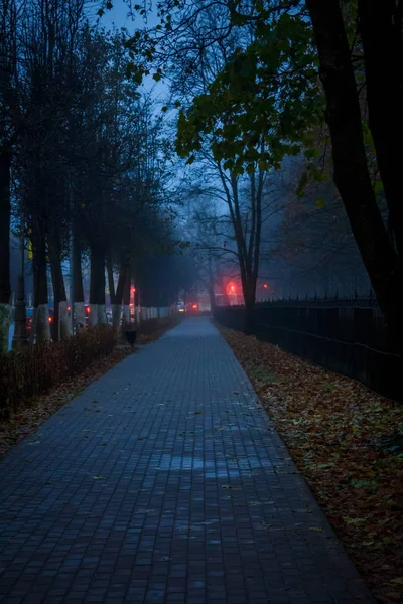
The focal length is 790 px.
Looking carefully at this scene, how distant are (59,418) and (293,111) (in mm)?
5639

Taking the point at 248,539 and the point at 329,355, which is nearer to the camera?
the point at 248,539

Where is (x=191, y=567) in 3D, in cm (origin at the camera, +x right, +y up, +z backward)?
(-6, -168, -501)

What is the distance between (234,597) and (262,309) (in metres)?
31.3

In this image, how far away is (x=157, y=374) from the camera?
19.0 metres

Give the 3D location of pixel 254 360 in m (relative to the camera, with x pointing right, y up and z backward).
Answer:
(1.56, -1.74, -23.39)

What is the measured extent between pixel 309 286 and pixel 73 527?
2706 inches

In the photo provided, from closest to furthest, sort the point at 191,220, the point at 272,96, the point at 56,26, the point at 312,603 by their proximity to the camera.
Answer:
the point at 312,603, the point at 272,96, the point at 56,26, the point at 191,220

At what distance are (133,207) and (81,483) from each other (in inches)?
983

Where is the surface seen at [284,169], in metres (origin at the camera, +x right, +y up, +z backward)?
(4.64, 7.39, -44.12)

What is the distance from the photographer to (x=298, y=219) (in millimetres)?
41344

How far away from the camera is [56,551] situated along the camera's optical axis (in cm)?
535

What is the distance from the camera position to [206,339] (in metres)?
38.5

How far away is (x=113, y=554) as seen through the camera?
17.3 ft

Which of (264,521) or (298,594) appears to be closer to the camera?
(298,594)

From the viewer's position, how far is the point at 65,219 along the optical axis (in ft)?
76.4

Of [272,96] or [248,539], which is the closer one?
[248,539]

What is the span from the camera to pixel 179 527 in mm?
5922

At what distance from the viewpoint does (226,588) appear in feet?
15.2

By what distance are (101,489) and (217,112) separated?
510 cm

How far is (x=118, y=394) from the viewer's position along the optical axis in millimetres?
14945

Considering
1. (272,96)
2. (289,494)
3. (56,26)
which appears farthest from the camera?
(56,26)

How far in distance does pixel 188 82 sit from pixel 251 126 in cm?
495
